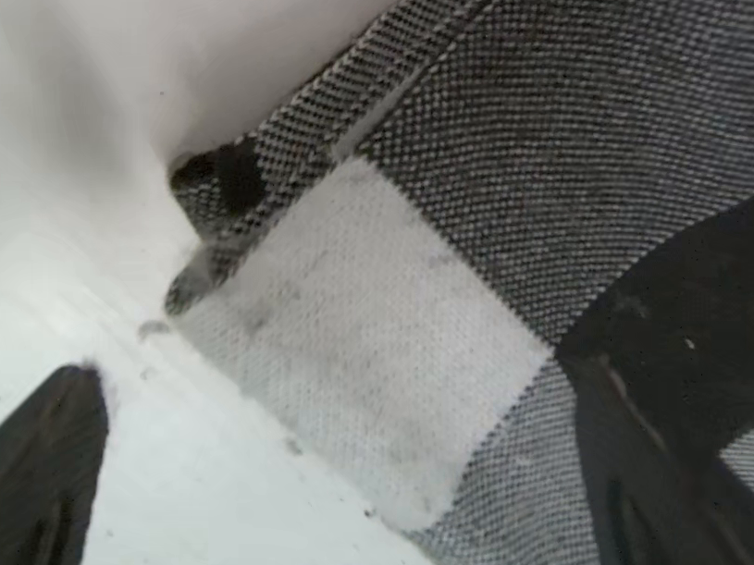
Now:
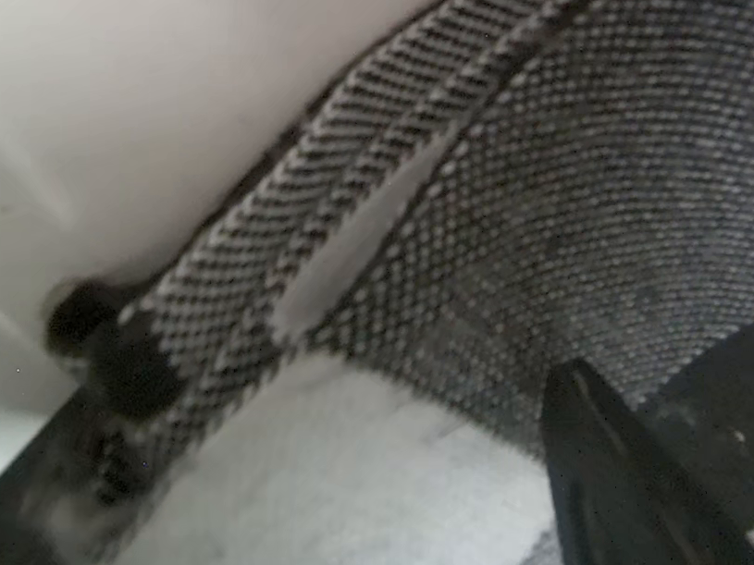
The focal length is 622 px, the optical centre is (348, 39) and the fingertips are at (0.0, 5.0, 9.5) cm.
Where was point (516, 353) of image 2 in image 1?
[497, 216]
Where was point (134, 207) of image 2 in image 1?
[238, 104]
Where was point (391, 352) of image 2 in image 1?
[407, 172]
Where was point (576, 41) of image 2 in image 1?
out of view
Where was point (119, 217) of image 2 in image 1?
[228, 111]
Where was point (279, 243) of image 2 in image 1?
[334, 115]
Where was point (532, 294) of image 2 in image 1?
[506, 171]
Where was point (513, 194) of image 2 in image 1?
[488, 86]
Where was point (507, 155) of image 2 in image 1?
[482, 57]
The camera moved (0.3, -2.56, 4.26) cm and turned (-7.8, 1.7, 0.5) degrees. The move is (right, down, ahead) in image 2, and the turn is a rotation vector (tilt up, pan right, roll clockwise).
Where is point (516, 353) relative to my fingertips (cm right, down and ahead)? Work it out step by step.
Same point in image 1: (497, 216)
Lens distortion: small
Corrected for the turn = (497, 216) rotated by (7.8, -1.7, -0.5) degrees = (475, 125)
Shift in y = 125 − 353 = -228 px
Pixels from centre = 125 − 39 = 86 px
Depth = (focal length × move down − pixels from centre × move ahead) ÷ shift = (622 × (-2.56) − 86 × 4.26) ÷ (-228) = (-1592.32 − 366.36) ÷ (-228) = -1958.68 ÷ (-228) = 8.6 cm
Right of the camera ≈ 2.3 cm
Down from the camera ≈ 4.1 cm
From the fingertips = (right, down, depth) − fingertips = (2.3, 4.1, 8.6) − (0.0, 5.0, 9.5) = (2.3, -0.9, -0.9) cm
Between the fingers? maybe
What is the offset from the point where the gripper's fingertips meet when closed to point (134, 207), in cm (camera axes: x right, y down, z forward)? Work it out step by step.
Same point in image 1: (238, 104)
Lens distortion: small
Corrected for the turn = (238, 104) rotated by (7.8, -1.7, -0.5) degrees = (220, 20)
Shift in y = 20 − 207 = -187 px
Pixels from centre = 20 − 39 = -19 px
Depth = (focal length × move down − pixels from centre × move ahead) ÷ shift = (622 × (-2.56) − (-19) × 4.26) ÷ (-187) = (-1592.32 − (-80.94)) ÷ (-187) = -1511.38 ÷ (-187) = 8.1 cm
Right of the camera ≈ -2.8 cm
Down from the camera ≈ 2.0 cm
From the fingertips = (right, down, depth) − fingertips = (-2.8, 2.0, 8.1) − (0.0, 5.0, 9.5) = (-2.8, -3.0, -1.4) cm
Between the fingers? no
